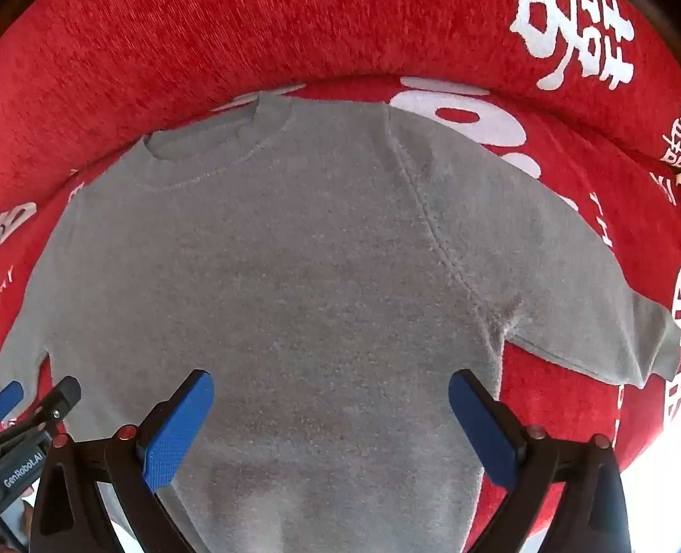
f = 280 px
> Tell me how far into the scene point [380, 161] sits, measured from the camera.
roughly 0.194 m
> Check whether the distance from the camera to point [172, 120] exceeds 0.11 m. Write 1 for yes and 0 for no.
1
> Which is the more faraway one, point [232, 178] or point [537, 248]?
point [232, 178]
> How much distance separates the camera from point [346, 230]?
roughly 0.182 m
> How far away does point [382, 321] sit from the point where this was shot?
roughly 0.166 m
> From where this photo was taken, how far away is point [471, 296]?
roughly 0.165 m
